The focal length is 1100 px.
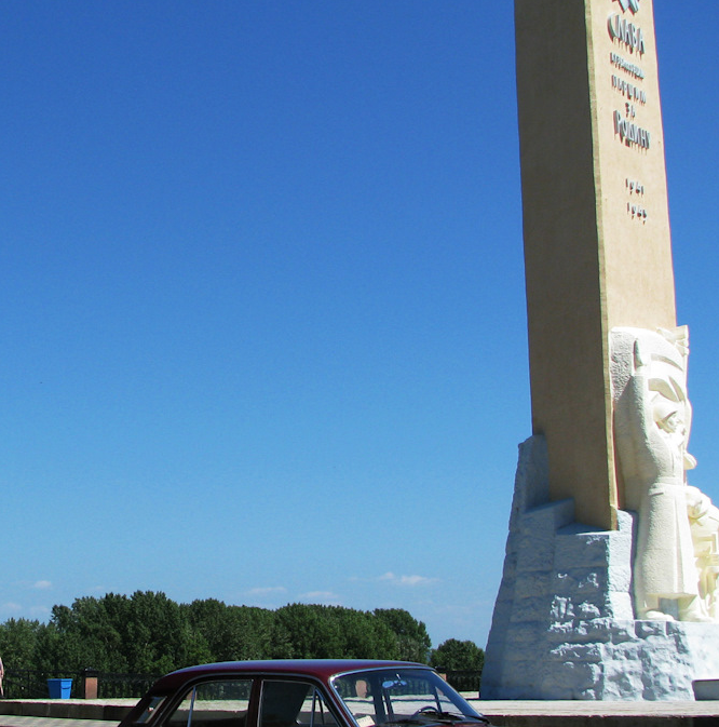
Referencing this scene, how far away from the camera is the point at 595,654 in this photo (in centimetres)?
2085

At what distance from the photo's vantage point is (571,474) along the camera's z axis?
22739 mm

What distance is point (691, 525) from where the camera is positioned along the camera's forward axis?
2289cm

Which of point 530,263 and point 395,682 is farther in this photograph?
point 530,263

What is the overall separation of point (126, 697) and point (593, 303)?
631 inches

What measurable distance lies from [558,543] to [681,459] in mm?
3311

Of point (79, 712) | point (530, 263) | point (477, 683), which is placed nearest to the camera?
point (79, 712)

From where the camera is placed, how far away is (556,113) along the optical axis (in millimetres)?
24387

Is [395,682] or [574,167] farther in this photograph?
[574,167]

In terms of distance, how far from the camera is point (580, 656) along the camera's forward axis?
20996 mm

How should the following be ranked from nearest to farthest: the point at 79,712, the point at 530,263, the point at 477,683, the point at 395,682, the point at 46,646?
the point at 395,682, the point at 79,712, the point at 530,263, the point at 477,683, the point at 46,646

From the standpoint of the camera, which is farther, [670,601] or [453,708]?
[670,601]

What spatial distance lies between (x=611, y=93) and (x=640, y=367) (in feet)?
20.1

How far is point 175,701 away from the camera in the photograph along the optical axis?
23.4ft

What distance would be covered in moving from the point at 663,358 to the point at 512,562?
5.32m

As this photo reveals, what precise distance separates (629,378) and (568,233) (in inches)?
134

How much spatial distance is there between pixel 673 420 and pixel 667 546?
270 centimetres

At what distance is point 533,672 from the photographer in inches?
854

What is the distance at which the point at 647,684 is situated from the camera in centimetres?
2054

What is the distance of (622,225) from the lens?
23.6 meters

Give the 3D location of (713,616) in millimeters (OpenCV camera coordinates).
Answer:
(7301, 5219, 22696)

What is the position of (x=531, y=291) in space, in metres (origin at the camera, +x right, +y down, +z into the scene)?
(3.74, -1.57, 24.12)

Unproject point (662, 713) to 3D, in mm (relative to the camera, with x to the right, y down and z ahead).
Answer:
(4339, 5011, 15681)
